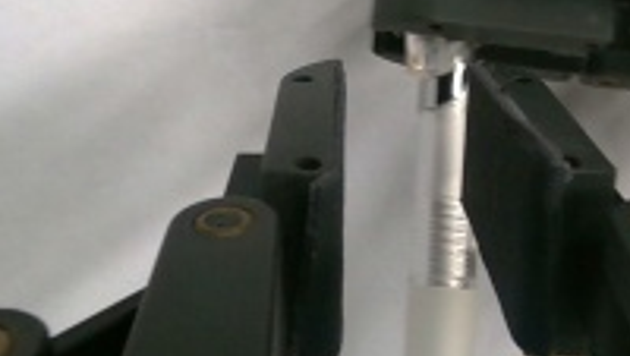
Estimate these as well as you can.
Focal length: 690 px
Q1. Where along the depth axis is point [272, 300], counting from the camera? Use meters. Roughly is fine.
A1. 0.06m.

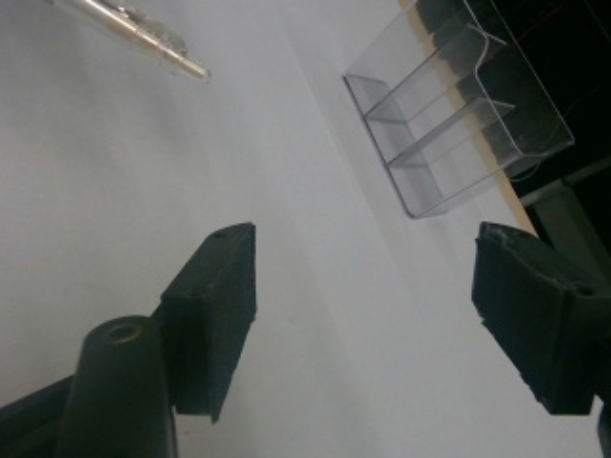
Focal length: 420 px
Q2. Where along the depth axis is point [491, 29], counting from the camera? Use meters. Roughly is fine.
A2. 0.28m.

